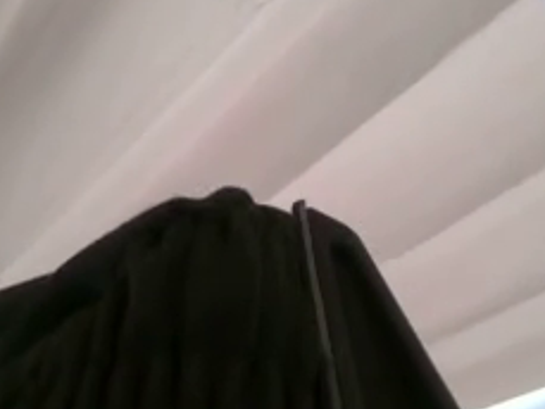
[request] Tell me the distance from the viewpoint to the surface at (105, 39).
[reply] It's roughly 61.1 cm from the lens.
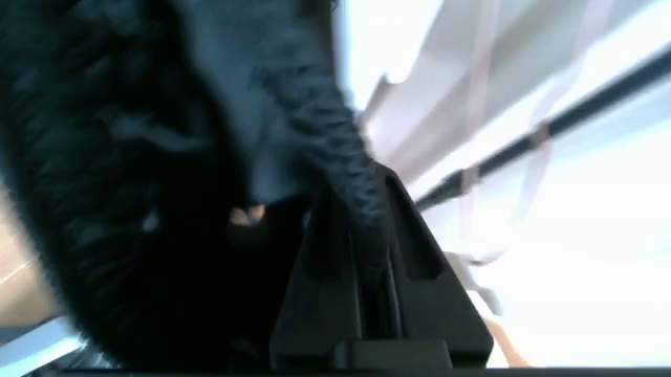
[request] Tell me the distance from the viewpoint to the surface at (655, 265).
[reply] It's roughly 63.5 cm from the lens.
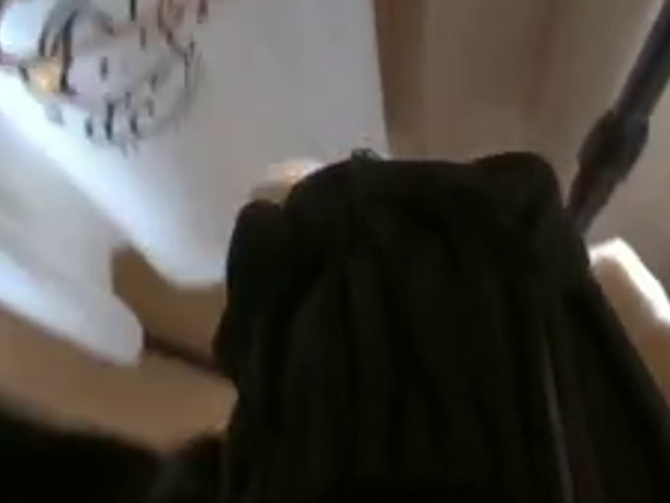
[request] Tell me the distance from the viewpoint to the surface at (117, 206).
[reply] It's roughly 85.8 cm from the lens.
